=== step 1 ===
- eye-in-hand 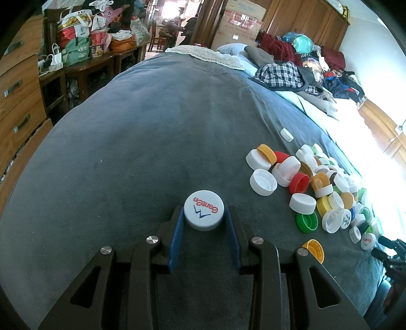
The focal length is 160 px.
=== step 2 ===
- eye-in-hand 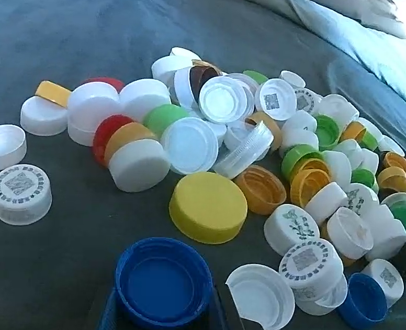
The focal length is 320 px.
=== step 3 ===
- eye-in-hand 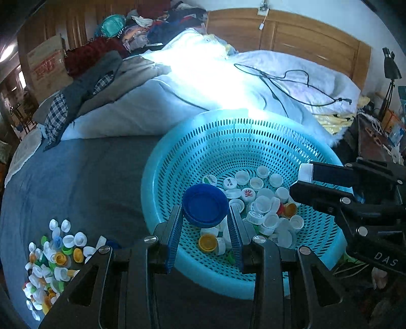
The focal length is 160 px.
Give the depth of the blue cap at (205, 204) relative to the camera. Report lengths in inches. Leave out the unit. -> 4.9
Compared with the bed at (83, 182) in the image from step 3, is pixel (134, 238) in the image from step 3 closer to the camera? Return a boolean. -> True
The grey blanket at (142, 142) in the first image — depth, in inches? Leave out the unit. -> 5.9
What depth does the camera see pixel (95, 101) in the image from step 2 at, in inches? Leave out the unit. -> 6.7
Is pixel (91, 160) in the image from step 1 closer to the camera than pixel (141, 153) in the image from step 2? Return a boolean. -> True
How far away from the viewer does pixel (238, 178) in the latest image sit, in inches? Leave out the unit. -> 12.8
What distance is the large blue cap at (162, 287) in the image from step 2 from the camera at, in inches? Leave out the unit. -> 4.8
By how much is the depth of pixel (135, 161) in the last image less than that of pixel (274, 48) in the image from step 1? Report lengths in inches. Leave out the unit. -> 26.3
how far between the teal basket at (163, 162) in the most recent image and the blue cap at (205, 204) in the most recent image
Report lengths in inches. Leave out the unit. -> 5.9
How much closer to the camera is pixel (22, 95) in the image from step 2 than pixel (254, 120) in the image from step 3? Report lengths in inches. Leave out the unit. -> 5.1
